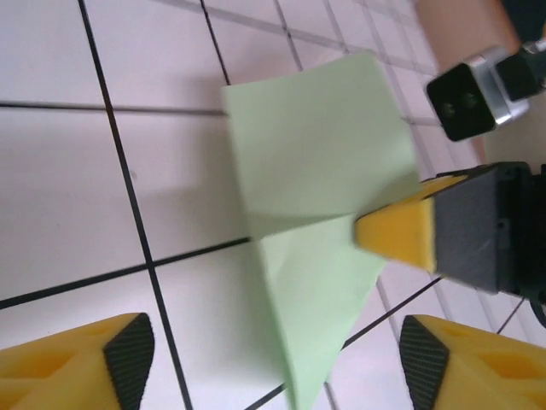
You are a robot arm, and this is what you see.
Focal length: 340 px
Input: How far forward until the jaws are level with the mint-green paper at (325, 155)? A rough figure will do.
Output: 11 cm or so.
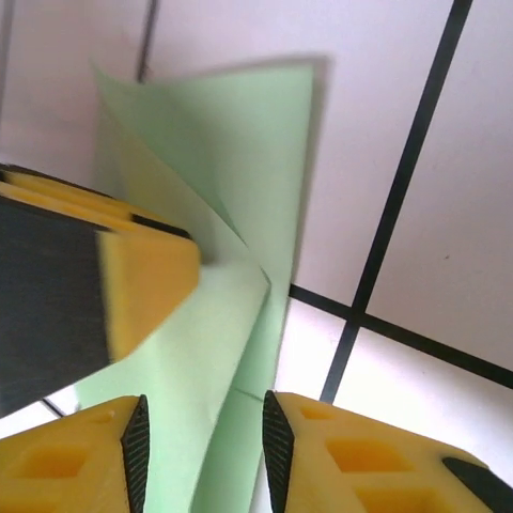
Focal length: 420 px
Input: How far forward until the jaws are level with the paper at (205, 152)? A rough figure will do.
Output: 7 cm or so.
